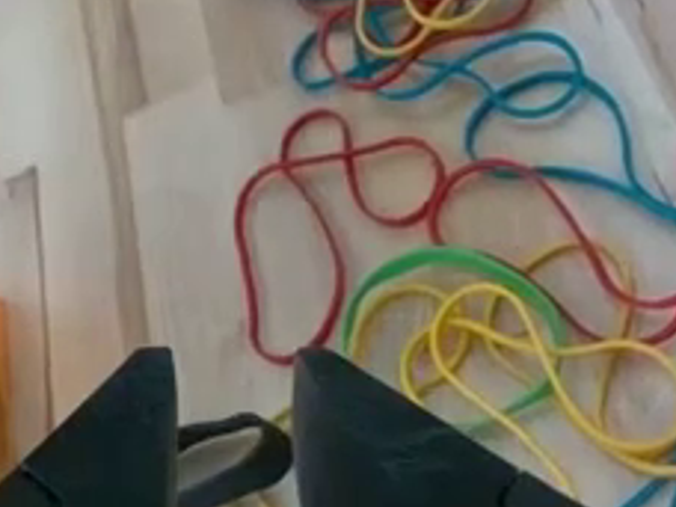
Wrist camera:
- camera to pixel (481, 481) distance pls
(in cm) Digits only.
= 7.7
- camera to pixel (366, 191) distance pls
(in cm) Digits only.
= 32.2
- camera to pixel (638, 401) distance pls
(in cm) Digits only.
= 26.4
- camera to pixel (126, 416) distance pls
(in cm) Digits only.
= 8.4
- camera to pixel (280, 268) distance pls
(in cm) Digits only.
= 32.2
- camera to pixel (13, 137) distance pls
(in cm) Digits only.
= 40.3
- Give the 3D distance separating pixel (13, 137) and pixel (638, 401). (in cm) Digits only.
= 27.2
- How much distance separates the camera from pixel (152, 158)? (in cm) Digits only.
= 36.5
